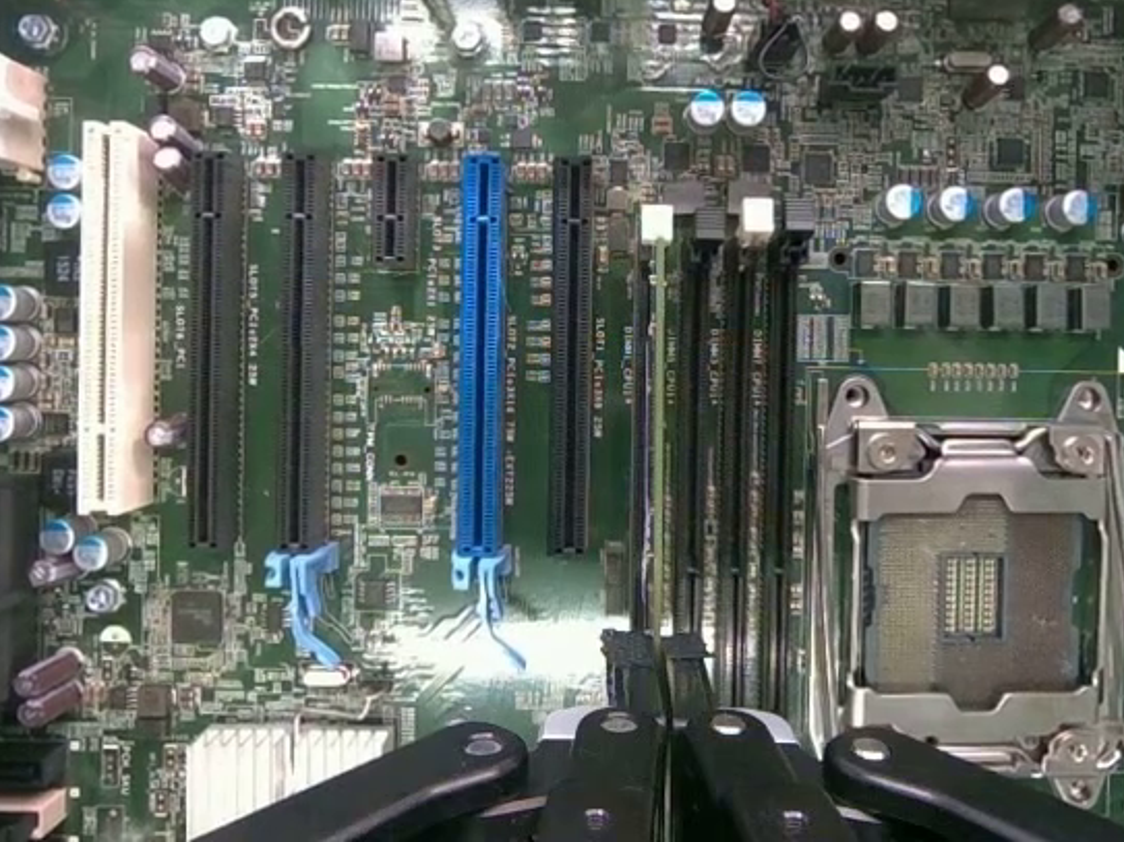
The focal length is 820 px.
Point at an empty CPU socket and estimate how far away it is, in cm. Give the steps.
Pixel: (980, 574)
Edges: (980, 745), (987, 421)
Size in pixels = √((987 - 980)² + (745 - 421)²) = 324 px
Actual size ≈ 7.6 cm
Depth = focal length × actual size / size in pixels = 820 × 7.6 / 324 = 19.2 cm
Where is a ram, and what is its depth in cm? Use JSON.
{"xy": [663, 449], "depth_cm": 18.8}
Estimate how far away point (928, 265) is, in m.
0.193
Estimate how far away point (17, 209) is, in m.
0.188
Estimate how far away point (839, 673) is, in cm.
19.1
